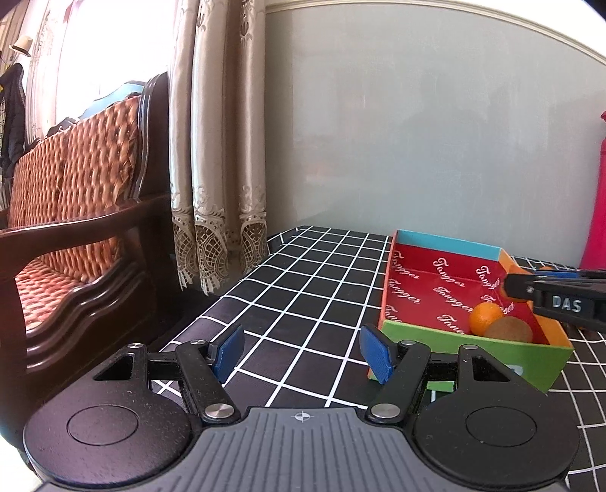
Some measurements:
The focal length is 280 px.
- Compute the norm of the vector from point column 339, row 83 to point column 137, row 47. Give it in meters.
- 0.855 meters
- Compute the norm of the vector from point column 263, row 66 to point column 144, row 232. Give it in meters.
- 0.443 meters
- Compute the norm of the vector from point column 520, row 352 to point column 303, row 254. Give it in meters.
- 0.338 meters
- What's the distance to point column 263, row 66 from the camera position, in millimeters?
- 483 millimeters
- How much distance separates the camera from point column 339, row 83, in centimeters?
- 50.6 centimeters
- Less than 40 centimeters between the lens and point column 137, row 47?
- no
